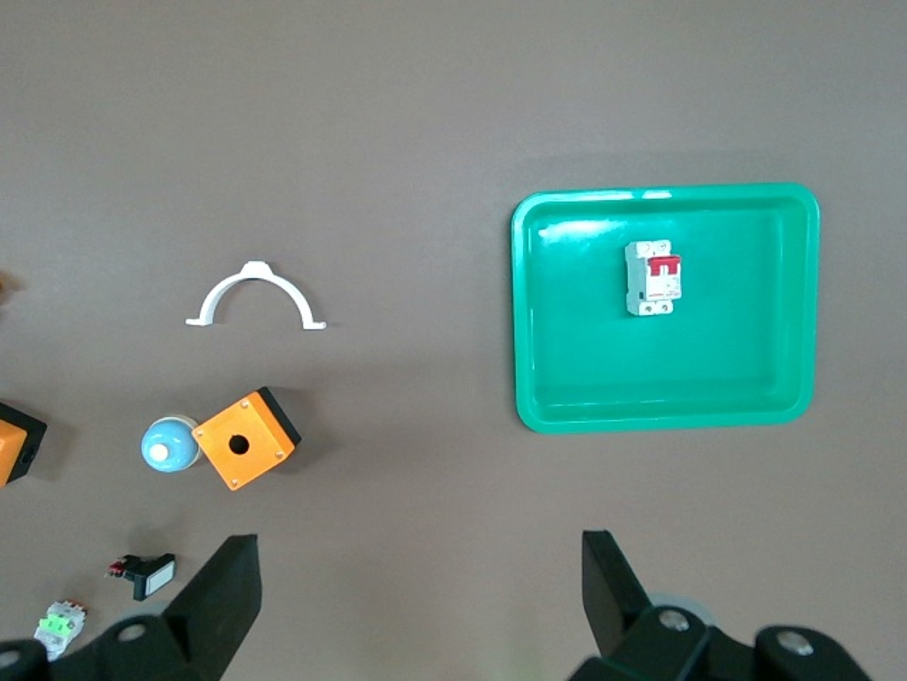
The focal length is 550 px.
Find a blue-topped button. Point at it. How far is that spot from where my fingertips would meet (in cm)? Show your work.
Where the fingertips would meet: at (420, 542), depth ~ 16.4 cm
Blue-topped button: at (167, 443), depth ~ 59.7 cm
Ahead = object depth - fingertip depth = 59.7 - 16.4 = 43.3 cm
Right of the fingertips ~ -30.6 cm
Down from the fingertips ~ 5.0 cm
Total distance = sqrt(ahead**2 + right**2 + down**2) = sqrt(43.3**2 + (-30.6)**2 + 5.0**2) = 53.3 cm
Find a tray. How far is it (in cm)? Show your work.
Position in the image: (729, 361)
Edge pixels: (515, 313), (815, 303)
Size in the image = sqrt((815 - 515)**2 + (313 - 303)**2) = 300 px
Real size ~ 32.7 cm
Depth = focal length * real size / size in the image = 550 * 32.7 / 300 = 60.0 cm
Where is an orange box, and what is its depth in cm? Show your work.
Position in the image: (250, 439)
Edge pixels: (211, 462), (285, 415)
Size in the image = sqrt((285 - 211)**2 + (462 - 415)**2) = 88 px
Real size ~ 8.9 cm
Depth = focal length * real size / size in the image = 550 * 8.9 / 88 = 55.6 cm
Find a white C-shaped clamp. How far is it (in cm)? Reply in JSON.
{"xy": [252, 270], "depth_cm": 59.9}
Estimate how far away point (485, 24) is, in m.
0.58
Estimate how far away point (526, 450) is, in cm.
64.1
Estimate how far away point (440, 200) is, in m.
0.60
